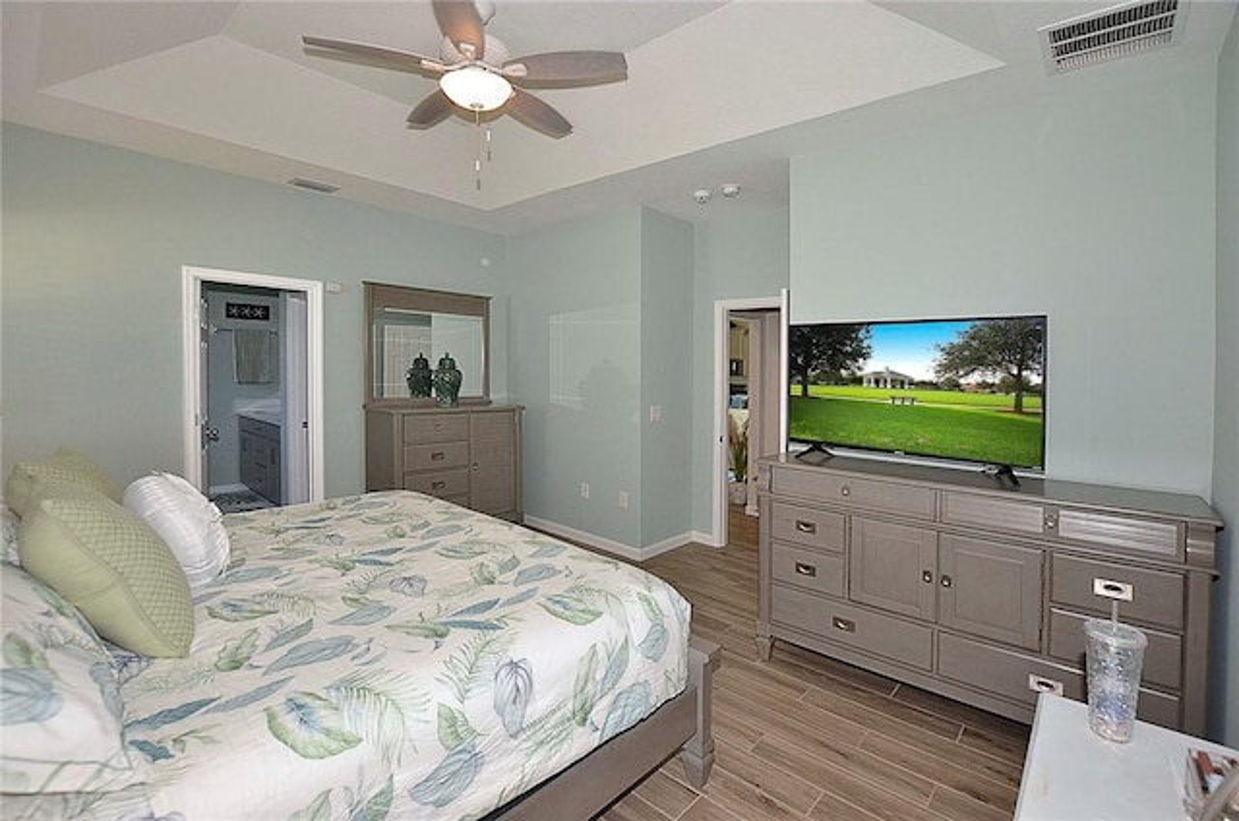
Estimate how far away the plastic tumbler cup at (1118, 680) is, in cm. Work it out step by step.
Endpoints: (1116, 621), (1099, 737)
Physical size: about 26.5 cm
Apparent size = sqrt((1116 - 1099)^2 + (737 - 621)^2) = 117 px
Focal length: about 580 px
Distance = focal length * physical size / apparent size = 580 * 26.5 / 117 = 131.4 cm
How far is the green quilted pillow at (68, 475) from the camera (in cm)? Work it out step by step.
Endpoints: (4, 498), (112, 481)
Physical size: about 35.5 cm
Apparent size = sqrt((112 - 4)^2 + (498 - 481)^2) = 109 px
Distance = focal length * physical size / apparent size = 580 * 35.5 / 109 = 188.9 cm
